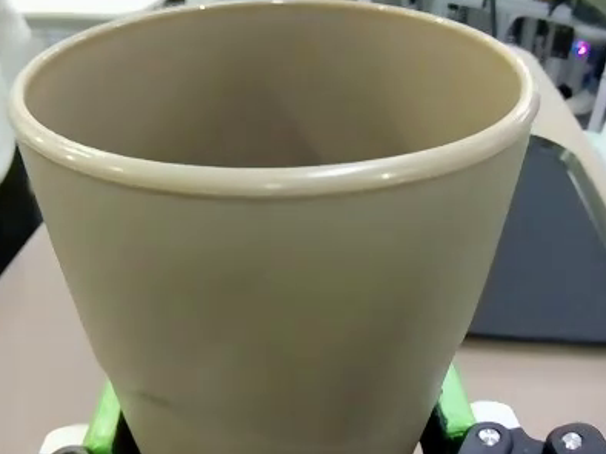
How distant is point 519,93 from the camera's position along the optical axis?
75 millimetres

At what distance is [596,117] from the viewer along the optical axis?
2.40m

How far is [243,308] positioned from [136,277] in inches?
0.50

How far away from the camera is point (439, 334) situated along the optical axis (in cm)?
7.7

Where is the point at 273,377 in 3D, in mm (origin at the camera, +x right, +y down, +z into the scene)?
(-4, 19, 69)

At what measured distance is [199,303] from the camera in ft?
0.20

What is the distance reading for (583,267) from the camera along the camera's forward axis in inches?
18.86

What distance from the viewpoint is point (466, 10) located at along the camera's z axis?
227.5cm

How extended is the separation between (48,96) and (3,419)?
31.8 centimetres

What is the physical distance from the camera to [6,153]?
60.4cm

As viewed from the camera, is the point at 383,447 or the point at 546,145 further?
the point at 546,145

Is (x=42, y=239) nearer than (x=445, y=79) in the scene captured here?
No

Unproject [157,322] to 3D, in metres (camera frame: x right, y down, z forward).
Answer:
(-0.017, 0.012, 0.066)

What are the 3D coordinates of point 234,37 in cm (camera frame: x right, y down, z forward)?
(-1.4, -3.8, 10.9)

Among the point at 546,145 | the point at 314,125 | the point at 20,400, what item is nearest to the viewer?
the point at 314,125

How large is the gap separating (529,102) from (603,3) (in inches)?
99.93

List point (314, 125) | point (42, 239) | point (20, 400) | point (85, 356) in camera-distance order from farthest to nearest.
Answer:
point (42, 239) → point (85, 356) → point (20, 400) → point (314, 125)

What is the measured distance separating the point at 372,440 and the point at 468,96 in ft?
0.20

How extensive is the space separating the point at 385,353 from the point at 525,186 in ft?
1.85

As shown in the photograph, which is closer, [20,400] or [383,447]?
[383,447]

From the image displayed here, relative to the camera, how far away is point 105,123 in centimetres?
9.6

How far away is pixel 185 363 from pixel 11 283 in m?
0.41

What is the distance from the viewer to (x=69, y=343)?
1.228ft
